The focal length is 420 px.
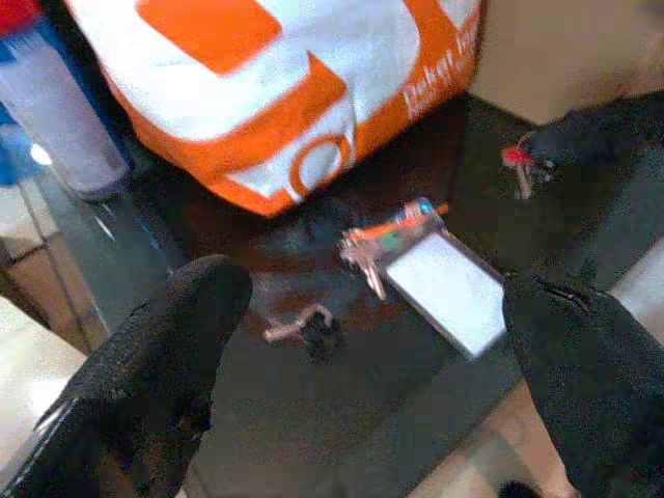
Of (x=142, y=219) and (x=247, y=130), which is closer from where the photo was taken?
(x=247, y=130)

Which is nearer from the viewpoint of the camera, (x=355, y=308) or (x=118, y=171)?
(x=355, y=308)

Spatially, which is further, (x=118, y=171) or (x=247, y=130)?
(x=118, y=171)

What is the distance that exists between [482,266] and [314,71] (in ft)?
0.57

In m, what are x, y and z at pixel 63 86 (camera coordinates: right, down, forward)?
(-0.205, -0.124, 0.317)

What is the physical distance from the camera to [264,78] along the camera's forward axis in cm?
26.8

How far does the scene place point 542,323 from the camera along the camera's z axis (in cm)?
8.3

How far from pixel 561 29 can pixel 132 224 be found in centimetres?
39.2

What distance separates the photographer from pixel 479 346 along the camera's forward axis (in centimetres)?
26.2

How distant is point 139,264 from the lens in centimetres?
35.2

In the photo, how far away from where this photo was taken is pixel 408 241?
30.7 centimetres

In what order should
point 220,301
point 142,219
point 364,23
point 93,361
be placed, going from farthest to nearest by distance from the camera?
point 142,219 > point 364,23 > point 220,301 > point 93,361

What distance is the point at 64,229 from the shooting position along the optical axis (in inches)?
15.03

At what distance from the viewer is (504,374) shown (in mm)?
263

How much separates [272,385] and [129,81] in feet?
0.69

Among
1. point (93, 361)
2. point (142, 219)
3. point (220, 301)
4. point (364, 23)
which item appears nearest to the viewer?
point (93, 361)

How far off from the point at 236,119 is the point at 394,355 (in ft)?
0.62

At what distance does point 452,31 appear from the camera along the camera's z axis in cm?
33.6

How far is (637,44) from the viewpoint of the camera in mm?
293

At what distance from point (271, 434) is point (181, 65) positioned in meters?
0.23

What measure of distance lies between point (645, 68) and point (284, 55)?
0.26m

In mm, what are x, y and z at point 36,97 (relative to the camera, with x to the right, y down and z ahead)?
(-220, -114, 310)

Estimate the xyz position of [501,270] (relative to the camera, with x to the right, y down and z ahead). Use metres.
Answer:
(0.118, 0.014, 0.299)
